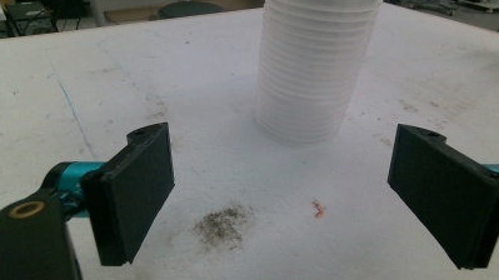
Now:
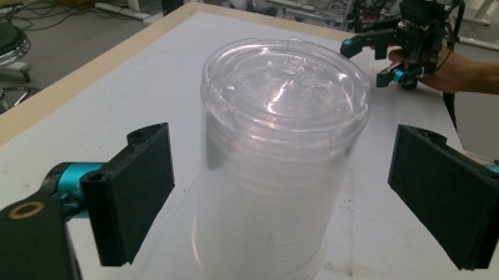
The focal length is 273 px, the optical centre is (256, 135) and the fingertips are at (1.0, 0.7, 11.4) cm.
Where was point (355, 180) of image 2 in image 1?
[462, 114]
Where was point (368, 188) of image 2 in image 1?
[475, 123]
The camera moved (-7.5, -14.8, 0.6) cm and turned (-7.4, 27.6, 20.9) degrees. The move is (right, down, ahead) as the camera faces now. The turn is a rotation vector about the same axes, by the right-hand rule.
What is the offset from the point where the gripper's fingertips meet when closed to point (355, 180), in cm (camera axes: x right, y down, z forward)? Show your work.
Match in image 1: (462, 114)
Lens distortion: small
Without the rotation = (462, 114) rotated by (7.4, -27.6, -20.9) degrees = (284, 46)
Disparity in y = 46 - 180 = -134 px
Pixels from centre = 46 - 135 = -89 px
Depth = (focal length * move down - pixels from centre * move ahead) / disparity = (273 * (-14.8) - (-89) * 0.6) / (-134) = (-4040.4 - (-53.4)) / (-134) = -3987 / (-134) = 29.8 cm
Right of the camera = (x - centre x) * depth / focal length = (355 - 256) * 29.8 / 273 = 10.8 cm
Down from the camera = (y - centre y) * depth / focal length = (180 - 135) * 29.8 / 273 = 4.9 cm
From the fingertips = (right, down, depth) - fingertips = (10.8, 4.9, 29.8) - (1.0, 0.7, 11.4) = (9.8, 4.2, 18.4) cm
Is that point where the fingertips would close? no
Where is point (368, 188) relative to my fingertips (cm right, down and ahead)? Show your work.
Match in image 1: (475, 123)
Lens distortion: small
Without the rotation = (475, 123) rotated by (7.4, -27.6, -20.9) degrees = (295, 51)
Disparity in y = 51 - 188 = -137 px
Pixels from centre = 51 - 135 = -84 px
Depth = (focal length * move down - pixels from centre * move ahead) / disparity = (273 * (-14.8) - (-84) * 0.6) / (-137) = (-4040.4 - (-50.4)) / (-137) = -3990 / (-137) = 29.1 cm
Right of the camera = (x - centre x) * depth / focal length = (368 - 256) * 29.1 / 273 = 11.9 cm
Down from the camera = (y - centre y) * depth / focal length = (188 - 135) * 29.1 / 273 = 5.6 cm
From the fingertips = (right, down, depth) - fingertips = (11.9, 5.6, 29.1) - (1.0, 0.7, 11.4) = (10.9, 4.9, 17.7) cm
Is that point where the fingertips would close? no
